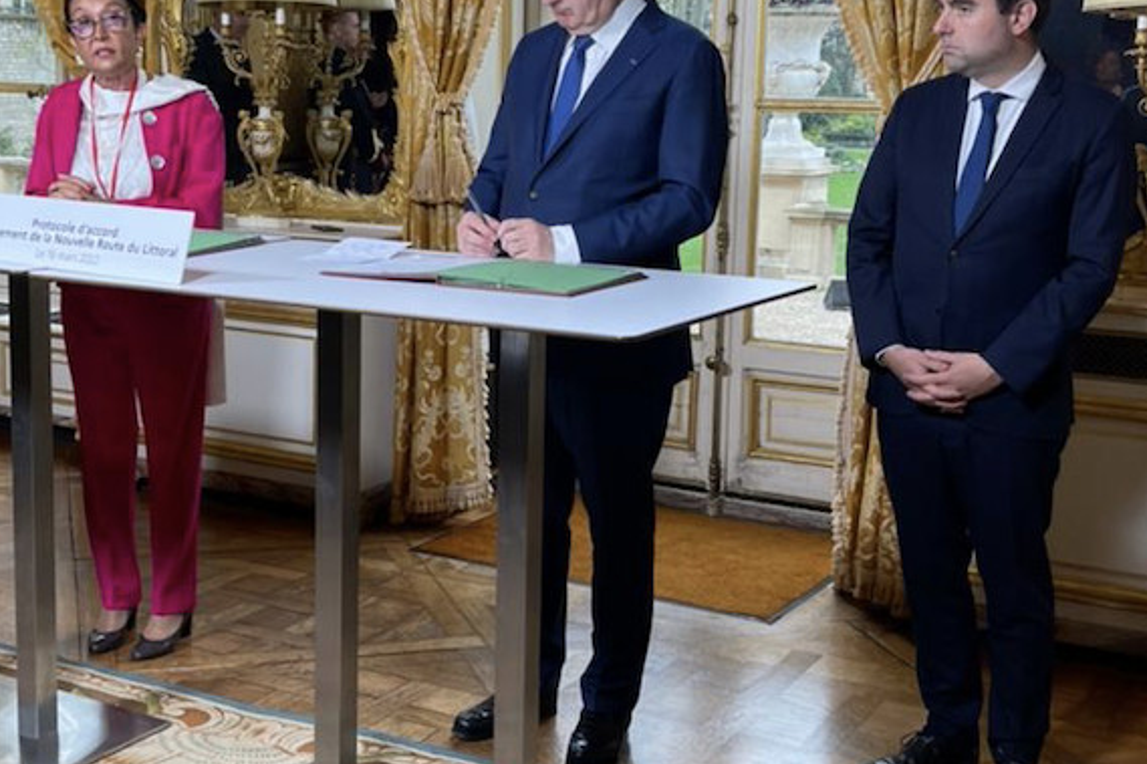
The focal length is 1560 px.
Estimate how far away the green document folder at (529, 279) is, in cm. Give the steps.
Edges: (444, 269), (632, 282)
Real span ≈ 27.5 cm
Apparent span = √((632 − 444)² + (282 − 269)²) = 188 px
Distance from the camera = focal length × real span / apparent span = 1560 × 27.5 / 188 = 228.2 cm
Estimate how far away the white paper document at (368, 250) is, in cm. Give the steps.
Edges: (322, 251), (407, 248)
Real span ≈ 13.8 cm
Apparent span = √((407 − 322)² + (251 − 248)²) = 85 px
Distance from the camera = focal length × real span / apparent span = 1560 × 13.8 / 85 = 253.3 cm
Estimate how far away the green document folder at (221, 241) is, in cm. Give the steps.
Edges: (187, 251), (263, 238)
Real span ≈ 13.6 cm
Apparent span = √((263 − 187)² + (251 − 238)²) = 77 px
Distance from the camera = focal length × real span / apparent span = 1560 × 13.6 / 77 = 275.5 cm
